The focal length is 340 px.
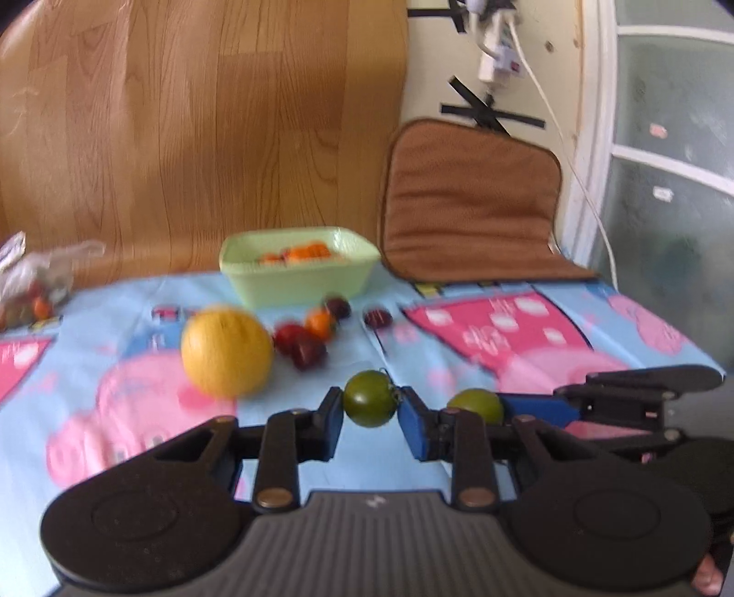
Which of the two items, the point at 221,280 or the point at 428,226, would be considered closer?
the point at 221,280

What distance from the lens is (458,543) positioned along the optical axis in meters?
0.05

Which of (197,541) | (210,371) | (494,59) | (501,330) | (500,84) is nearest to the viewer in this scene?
(197,541)

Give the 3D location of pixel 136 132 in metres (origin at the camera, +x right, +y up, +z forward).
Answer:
(-0.341, 0.260, 0.344)

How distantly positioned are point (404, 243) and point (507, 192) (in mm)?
217

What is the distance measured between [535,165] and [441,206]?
217 millimetres

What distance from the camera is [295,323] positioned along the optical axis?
273mm

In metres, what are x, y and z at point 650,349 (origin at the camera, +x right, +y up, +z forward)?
(0.322, -0.039, 0.303)

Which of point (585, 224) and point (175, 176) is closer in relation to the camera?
point (175, 176)

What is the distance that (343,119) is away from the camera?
0.43 m

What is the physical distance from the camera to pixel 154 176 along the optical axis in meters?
0.39

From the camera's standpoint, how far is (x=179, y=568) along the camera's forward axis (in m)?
0.04

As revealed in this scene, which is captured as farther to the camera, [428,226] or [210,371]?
[428,226]

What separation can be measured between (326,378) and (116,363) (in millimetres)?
195

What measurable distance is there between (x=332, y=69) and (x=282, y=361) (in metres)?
0.39

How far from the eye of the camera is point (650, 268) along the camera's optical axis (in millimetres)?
481

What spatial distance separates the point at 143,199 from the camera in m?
0.40

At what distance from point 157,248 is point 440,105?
1.633 feet

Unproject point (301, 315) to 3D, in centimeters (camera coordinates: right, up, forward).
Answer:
(-7.5, 0.0, 33.7)

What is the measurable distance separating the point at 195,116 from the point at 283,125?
0.424 feet

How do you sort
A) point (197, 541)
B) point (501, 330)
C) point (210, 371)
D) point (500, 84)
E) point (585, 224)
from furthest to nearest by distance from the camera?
1. point (585, 224)
2. point (500, 84)
3. point (501, 330)
4. point (210, 371)
5. point (197, 541)

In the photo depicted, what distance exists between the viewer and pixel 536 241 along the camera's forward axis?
0.60 m

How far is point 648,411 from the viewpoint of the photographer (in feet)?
0.41
